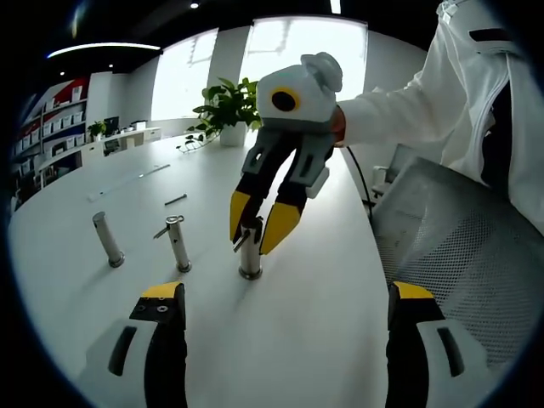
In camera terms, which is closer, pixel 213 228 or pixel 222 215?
pixel 213 228

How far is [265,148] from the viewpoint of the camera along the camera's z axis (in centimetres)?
18.1

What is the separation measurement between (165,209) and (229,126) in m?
0.620

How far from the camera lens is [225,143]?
0.819 metres

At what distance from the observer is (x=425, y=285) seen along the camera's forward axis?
16.2 centimetres

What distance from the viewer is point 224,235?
9.35 inches

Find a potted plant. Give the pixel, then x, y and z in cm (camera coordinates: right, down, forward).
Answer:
(225,109), at (-26.9, -45.8, 71.3)

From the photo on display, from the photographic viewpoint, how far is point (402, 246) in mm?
236

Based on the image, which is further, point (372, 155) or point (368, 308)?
point (372, 155)

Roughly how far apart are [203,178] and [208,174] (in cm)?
3.6

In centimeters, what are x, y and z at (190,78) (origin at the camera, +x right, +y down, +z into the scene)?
(-172.0, -239.8, 235.5)

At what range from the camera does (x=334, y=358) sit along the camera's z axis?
0.107m

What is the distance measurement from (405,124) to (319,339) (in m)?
0.301

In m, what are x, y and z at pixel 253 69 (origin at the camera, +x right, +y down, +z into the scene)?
(-0.445, -2.060, 2.060)

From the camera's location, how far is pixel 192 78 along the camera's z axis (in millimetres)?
2353

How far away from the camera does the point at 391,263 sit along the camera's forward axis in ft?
0.770

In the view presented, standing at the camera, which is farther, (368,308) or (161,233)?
(368,308)

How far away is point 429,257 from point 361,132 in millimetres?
196
